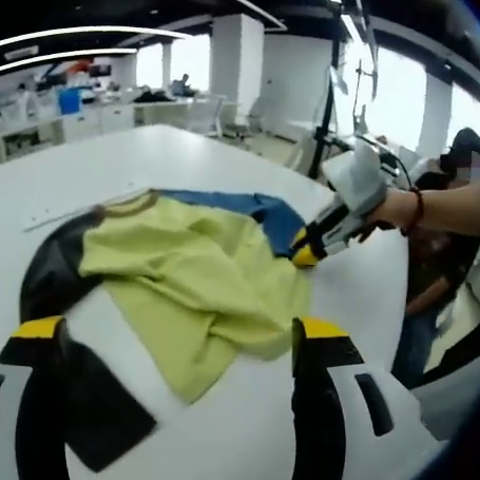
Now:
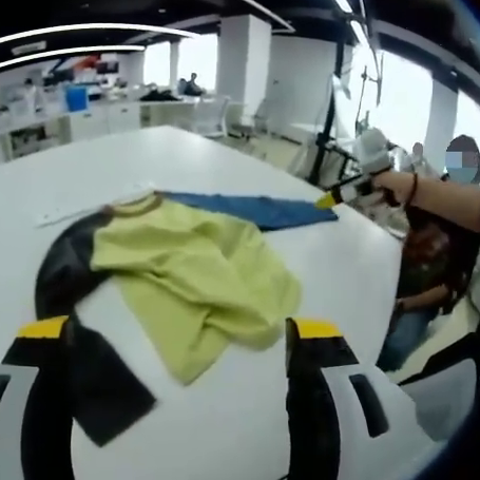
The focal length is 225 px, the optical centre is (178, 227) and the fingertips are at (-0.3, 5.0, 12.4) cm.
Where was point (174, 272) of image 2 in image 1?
[172, 276]
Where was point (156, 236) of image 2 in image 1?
[151, 237]
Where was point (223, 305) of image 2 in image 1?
[228, 311]
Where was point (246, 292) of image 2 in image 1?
[252, 295]
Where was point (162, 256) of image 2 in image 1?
[159, 258]
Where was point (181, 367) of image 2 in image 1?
[184, 384]
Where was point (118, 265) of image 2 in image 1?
[110, 269]
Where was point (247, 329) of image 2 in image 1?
[256, 338]
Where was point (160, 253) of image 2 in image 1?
[156, 255]
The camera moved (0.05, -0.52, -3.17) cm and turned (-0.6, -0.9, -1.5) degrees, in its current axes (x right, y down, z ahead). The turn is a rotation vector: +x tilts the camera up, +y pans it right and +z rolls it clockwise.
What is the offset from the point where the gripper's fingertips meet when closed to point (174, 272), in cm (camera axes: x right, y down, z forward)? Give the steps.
Same point in image 1: (172, 276)
Lens distortion: small
With the camera's turn undone = (172, 276) rotated by (0.6, 0.9, 1.5) degrees = (174, 273)
Parallax in y = 273 - 272 = 1 px, too small to triangulate
Depth by eye ≈ 30.6 cm
Right of the camera = (x - centre x) * depth / focal length = (174 - 178) * 30.6 / 225 = -0.5 cm
Down from the camera = (y - centre y) * depth / focal length = (272 - 227) * 30.6 / 225 = 6.1 cm
Offset = (right, down, depth) - fingertips = (-0.5, 6.1, 30.6) - (-0.3, 5.0, 12.4) = (-0.2, 1.1, 18.2) cm
Would the fingertips close on that exact spot? no
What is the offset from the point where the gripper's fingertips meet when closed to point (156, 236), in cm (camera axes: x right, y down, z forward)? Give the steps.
Same point in image 1: (151, 237)
Lens distortion: small
With the camera's turn undone = (151, 237) rotated by (0.6, 0.9, 1.5) degrees = (154, 234)
Parallax in x = 154 - 156 = -2 px, too small to triangulate
Depth by eye ≈ 35.9 cm
Right of the camera = (x - centre x) * depth / focal length = (156 - 178) * 35.9 / 225 = -3.5 cm
Down from the camera = (y - centre y) * depth / focal length = (236 - 227) * 35.9 / 225 = 1.4 cm
Offset = (right, down, depth) - fingertips = (-3.5, 1.4, 35.9) - (-0.3, 5.0, 12.4) = (-3.2, -3.6, 23.5) cm
Would the fingertips close on that exact spot? no
